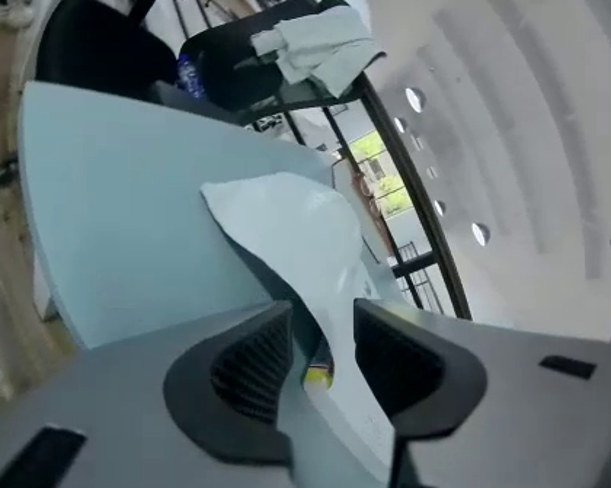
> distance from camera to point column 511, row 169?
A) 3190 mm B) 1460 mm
A
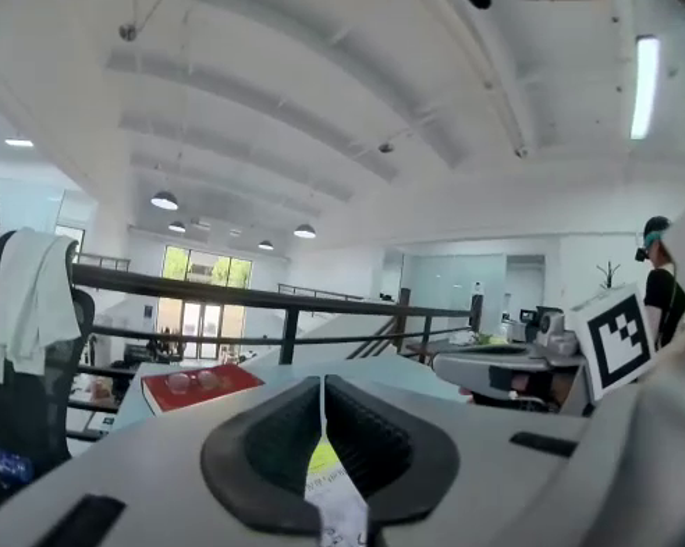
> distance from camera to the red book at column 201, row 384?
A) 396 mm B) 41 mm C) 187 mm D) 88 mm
A
